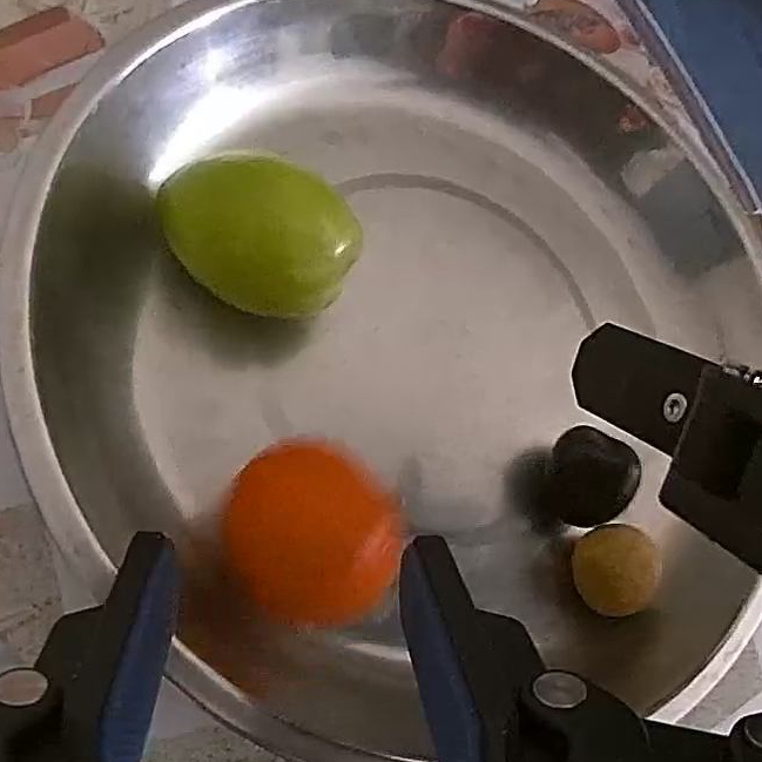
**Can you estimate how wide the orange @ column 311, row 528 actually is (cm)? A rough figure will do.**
4 cm

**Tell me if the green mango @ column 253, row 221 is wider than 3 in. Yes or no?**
no

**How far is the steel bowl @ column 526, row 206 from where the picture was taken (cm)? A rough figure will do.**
23 cm

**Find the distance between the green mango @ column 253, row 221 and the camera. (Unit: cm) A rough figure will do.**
17 cm

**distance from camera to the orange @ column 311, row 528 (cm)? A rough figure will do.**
14 cm

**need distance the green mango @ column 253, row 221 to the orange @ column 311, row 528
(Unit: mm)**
72 mm

